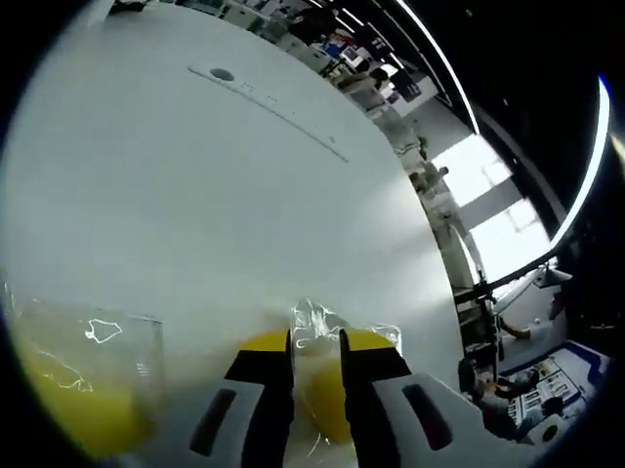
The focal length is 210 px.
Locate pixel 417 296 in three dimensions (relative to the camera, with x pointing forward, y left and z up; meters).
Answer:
(0.294, -0.162, -0.100)

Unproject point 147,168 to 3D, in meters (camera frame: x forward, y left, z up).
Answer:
(0.099, 0.113, 0.045)

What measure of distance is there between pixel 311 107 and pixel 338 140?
0.093 m

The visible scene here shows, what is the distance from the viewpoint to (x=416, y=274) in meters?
0.331

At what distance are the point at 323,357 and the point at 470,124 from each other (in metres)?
6.261

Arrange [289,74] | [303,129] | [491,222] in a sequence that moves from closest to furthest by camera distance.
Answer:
[303,129]
[289,74]
[491,222]

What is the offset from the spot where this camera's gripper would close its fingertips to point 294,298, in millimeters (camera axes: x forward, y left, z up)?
(17, 13, 5)

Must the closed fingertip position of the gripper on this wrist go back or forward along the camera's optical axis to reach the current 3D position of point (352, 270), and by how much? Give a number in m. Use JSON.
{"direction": "forward", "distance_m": 0.080}

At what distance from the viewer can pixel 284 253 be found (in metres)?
0.155

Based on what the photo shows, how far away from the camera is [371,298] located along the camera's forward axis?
20.6cm

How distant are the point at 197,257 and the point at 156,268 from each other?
27mm

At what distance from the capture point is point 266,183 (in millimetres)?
174

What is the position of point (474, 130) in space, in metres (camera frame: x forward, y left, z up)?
(3.718, -4.136, 2.741)

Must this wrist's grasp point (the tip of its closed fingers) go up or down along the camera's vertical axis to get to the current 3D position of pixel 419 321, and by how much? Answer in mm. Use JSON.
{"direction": "down", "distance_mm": 81}

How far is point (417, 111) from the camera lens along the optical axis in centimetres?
508.1

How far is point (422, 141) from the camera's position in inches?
142.14

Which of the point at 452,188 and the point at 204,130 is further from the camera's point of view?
the point at 452,188

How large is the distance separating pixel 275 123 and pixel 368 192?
18.6 cm

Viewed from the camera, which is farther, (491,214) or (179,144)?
(491,214)

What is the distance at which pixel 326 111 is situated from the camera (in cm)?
41.4

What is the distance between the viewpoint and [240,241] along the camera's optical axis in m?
0.132

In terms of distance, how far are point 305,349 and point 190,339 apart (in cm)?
7.4

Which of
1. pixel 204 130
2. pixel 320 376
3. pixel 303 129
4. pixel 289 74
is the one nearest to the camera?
pixel 320 376

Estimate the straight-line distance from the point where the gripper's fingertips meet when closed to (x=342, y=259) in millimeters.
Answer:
85

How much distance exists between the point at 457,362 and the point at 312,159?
0.539m

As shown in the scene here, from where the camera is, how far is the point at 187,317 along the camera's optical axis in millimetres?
87
